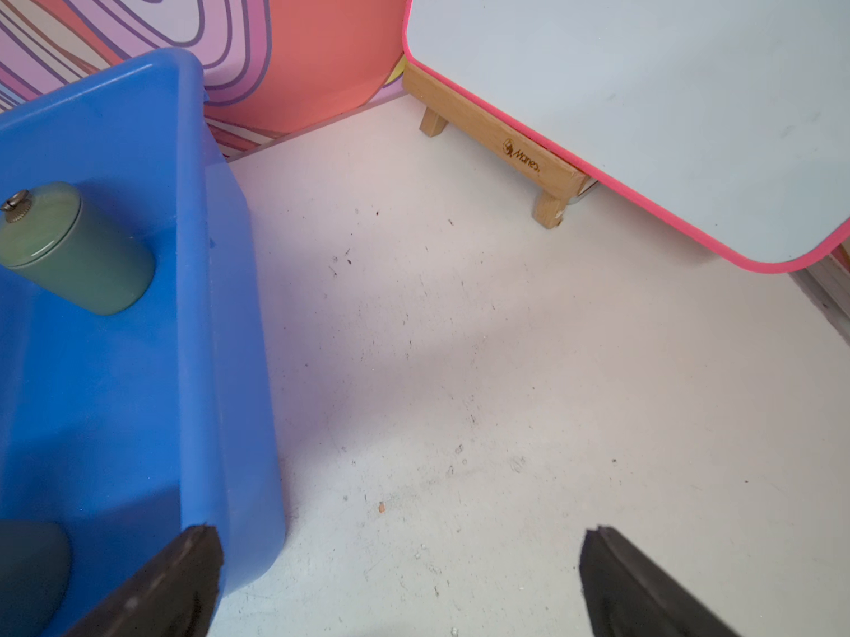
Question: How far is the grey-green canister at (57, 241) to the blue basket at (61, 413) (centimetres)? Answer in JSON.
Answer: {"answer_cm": 14.2}

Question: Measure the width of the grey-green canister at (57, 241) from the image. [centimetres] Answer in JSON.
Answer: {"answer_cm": 7.9}

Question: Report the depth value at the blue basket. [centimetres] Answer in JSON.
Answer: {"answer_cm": 33.4}

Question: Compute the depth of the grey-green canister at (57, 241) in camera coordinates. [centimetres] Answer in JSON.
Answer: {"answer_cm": 30.1}

